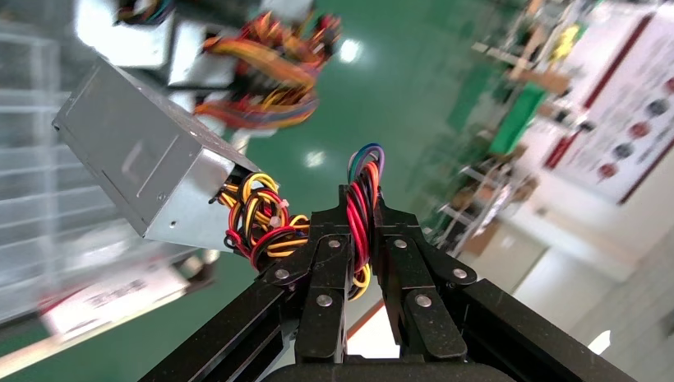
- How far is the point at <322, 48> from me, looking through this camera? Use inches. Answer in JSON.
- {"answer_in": 17.9}
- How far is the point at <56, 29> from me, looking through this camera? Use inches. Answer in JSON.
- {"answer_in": 12.5}
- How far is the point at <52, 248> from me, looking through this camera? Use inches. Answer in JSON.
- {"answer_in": 20.6}
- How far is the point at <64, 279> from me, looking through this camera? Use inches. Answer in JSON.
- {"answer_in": 22.5}
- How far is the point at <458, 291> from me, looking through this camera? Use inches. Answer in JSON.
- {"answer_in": 3.9}
